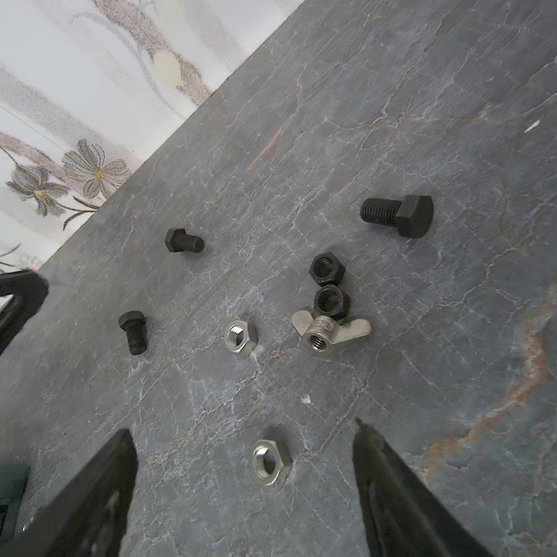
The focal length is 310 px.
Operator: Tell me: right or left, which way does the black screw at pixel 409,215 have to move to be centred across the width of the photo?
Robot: left
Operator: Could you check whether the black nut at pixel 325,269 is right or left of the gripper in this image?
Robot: right
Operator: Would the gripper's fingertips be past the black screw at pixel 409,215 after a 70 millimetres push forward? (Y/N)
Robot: N
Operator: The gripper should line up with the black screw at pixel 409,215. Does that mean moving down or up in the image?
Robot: up
